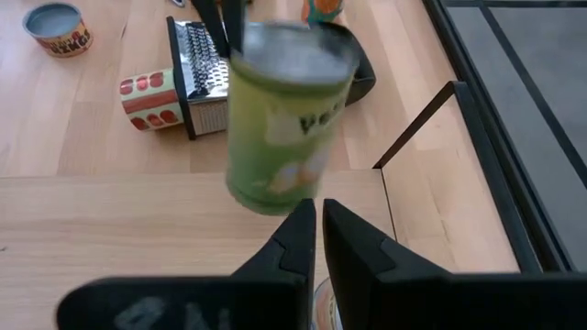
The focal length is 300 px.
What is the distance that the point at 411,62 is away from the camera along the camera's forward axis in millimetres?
451

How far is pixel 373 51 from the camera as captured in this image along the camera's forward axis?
0.452 metres

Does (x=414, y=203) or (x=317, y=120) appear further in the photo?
(x=414, y=203)

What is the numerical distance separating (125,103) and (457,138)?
40.5 cm

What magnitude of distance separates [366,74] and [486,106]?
0.592ft

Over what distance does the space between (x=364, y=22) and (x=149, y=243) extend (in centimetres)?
44.1

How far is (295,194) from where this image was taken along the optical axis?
0.185 m

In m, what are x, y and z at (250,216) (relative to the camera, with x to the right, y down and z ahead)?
(-0.039, 0.050, 0.278)

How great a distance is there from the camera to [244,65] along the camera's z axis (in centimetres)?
13.7

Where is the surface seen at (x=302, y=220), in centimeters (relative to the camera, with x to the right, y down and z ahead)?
(0.3, 1.6, 8.3)

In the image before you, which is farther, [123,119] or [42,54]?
[42,54]

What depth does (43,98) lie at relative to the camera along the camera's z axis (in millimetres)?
359

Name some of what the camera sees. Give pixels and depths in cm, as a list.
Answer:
- green can (284, 119): 14.5 cm

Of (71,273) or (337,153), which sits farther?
(337,153)

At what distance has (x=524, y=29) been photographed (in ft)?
6.094

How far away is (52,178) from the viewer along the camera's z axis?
0.275m

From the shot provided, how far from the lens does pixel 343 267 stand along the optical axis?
0.077 m

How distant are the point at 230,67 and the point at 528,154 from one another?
69.36 inches
